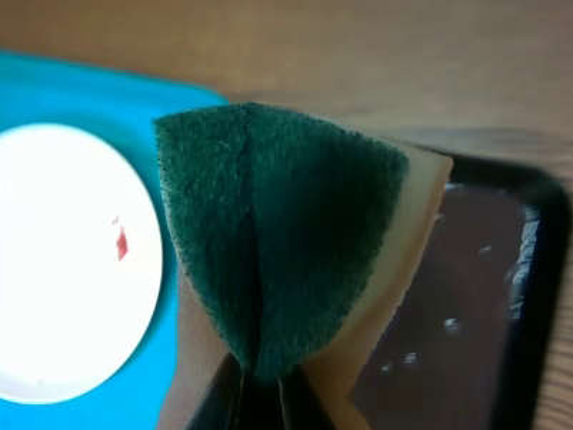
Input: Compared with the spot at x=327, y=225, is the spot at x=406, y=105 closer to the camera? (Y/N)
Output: N
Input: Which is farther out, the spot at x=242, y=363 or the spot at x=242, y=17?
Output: The spot at x=242, y=17
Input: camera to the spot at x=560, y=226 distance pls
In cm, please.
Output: 25.8 centimetres
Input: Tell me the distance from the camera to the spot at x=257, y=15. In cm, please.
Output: 32.0 centimetres
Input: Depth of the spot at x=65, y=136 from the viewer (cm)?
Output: 31.8 centimetres
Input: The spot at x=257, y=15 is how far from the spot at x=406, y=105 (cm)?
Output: 12.0 centimetres
